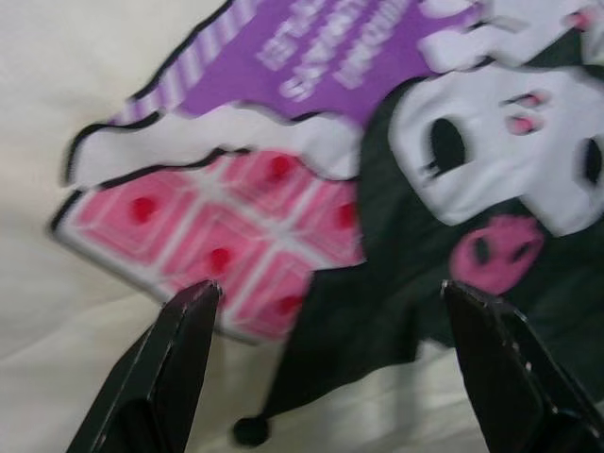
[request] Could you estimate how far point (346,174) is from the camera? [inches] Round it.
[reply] 5 inches
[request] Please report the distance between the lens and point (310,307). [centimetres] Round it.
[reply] 13 centimetres
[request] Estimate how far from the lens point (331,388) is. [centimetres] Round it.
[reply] 14 centimetres
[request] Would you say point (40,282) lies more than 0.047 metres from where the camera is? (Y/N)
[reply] Y
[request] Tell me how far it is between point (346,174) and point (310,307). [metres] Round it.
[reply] 0.05 metres
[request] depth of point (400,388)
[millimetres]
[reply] 146 millimetres
